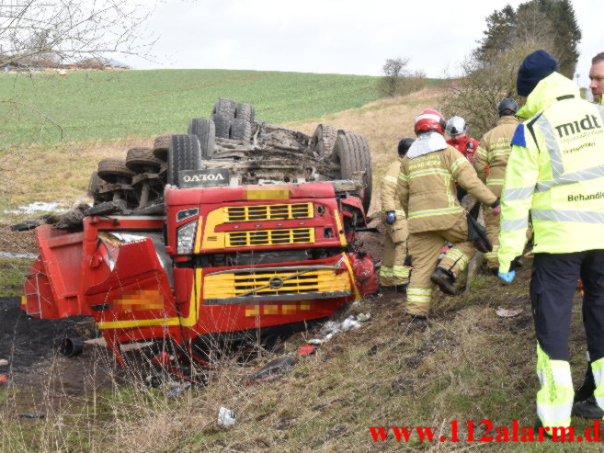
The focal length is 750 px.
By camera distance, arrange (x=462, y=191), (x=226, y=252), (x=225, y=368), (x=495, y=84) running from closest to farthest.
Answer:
1. (x=225, y=368)
2. (x=226, y=252)
3. (x=462, y=191)
4. (x=495, y=84)

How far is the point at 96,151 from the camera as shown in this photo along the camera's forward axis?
26.8m

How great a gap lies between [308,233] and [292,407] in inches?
90.8

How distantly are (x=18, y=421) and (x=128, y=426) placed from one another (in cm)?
101

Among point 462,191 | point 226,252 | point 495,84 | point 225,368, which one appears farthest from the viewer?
point 495,84

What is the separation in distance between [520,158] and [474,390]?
4.53 ft

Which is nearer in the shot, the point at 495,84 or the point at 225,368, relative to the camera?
the point at 225,368

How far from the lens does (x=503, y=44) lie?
42280 millimetres

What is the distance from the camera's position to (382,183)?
7.38 m

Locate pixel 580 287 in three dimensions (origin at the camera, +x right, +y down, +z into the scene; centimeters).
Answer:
(194, 42, 523)

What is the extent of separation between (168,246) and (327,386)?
2.29 meters

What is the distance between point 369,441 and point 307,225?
10.2 ft

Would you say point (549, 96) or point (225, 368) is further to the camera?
point (225, 368)

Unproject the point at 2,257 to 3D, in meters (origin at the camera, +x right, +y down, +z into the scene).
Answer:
(-4.69, 0.49, 11.64)

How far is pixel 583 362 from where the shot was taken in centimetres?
424

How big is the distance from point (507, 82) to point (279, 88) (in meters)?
33.8

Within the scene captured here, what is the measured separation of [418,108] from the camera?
3544 cm

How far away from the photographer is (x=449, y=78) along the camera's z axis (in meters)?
23.4

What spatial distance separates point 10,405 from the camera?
5.77 m

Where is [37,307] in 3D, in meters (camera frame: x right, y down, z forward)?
(-2.98, 0.91, 8.37)

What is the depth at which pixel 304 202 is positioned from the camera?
6779 millimetres

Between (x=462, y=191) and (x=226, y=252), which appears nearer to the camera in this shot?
(x=226, y=252)

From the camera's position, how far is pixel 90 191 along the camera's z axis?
10734 millimetres
